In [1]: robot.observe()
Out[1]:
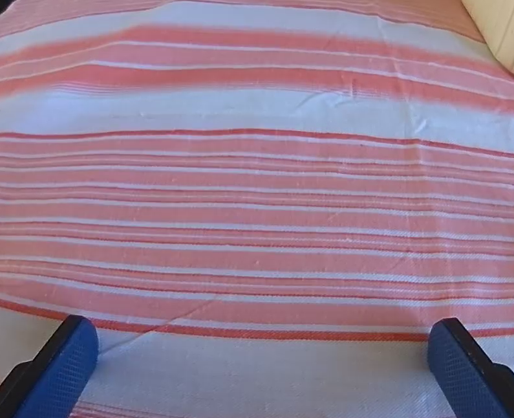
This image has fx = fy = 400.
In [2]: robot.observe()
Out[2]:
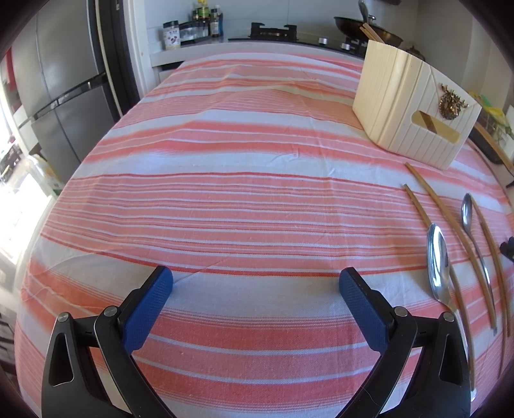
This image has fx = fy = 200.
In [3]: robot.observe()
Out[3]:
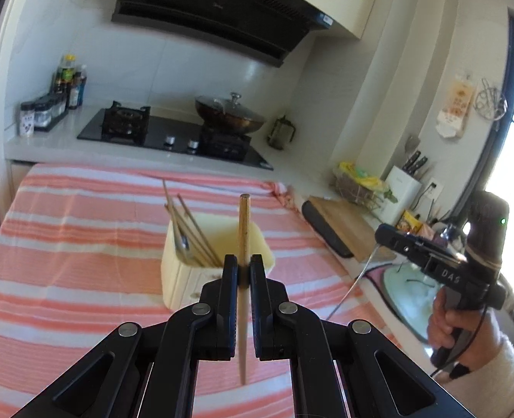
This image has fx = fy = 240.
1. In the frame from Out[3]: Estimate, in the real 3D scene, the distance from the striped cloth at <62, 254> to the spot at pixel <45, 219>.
Roughly 11.5 cm.
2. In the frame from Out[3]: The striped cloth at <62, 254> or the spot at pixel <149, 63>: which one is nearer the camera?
Closer: the striped cloth at <62, 254>
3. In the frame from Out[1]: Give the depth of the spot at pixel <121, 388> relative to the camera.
10.0 cm.
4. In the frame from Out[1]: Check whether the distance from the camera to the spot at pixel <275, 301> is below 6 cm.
no
